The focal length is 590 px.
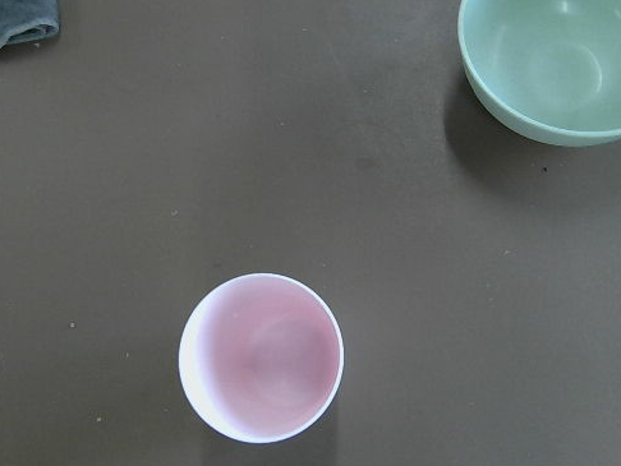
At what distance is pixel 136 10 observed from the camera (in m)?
0.431

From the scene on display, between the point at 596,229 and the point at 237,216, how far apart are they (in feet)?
0.722

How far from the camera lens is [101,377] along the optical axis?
0.366 meters

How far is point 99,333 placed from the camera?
373mm

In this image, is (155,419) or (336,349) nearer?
(336,349)

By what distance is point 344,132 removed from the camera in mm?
385

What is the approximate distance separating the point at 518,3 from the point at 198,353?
0.284 meters

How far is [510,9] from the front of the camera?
1.198 feet

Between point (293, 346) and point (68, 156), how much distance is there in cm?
20.4

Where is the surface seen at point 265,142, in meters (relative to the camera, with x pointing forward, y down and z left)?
(0.391, -0.060, 0.030)

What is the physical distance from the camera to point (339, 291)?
360 millimetres

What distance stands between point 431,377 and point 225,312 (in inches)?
4.95

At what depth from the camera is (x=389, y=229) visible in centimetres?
36.5

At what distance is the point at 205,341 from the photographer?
0.978 feet

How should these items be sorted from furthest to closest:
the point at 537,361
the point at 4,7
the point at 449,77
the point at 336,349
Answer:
the point at 4,7, the point at 449,77, the point at 537,361, the point at 336,349

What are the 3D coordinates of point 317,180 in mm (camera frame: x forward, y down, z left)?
(380, -34, -5)

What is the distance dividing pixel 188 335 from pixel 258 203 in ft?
0.405

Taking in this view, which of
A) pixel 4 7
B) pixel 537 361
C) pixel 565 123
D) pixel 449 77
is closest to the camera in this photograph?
pixel 537 361

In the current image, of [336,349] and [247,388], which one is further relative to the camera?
[247,388]

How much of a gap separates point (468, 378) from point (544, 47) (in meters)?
0.213

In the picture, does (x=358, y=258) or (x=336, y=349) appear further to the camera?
(x=358, y=258)

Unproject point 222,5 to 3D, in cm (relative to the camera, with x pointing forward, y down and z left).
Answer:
(42.2, -16.3, 6.3)

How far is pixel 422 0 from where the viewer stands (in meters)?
0.402
